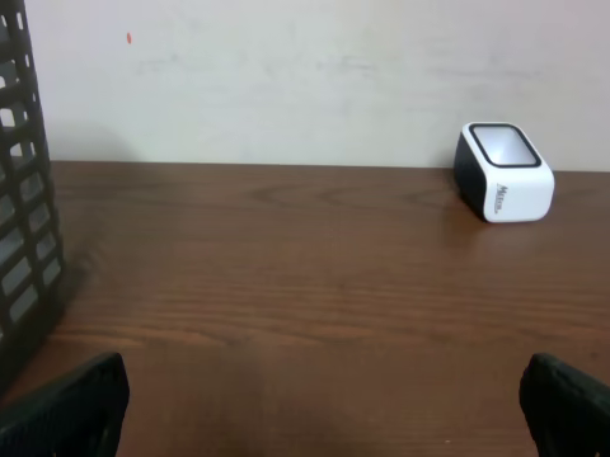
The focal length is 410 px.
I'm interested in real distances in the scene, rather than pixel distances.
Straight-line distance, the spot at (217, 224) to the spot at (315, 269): 0.134 m.
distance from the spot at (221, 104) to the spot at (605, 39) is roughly 0.526 m
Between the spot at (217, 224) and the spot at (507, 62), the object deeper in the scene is the spot at (507, 62).
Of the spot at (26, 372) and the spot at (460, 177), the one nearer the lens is the spot at (26, 372).
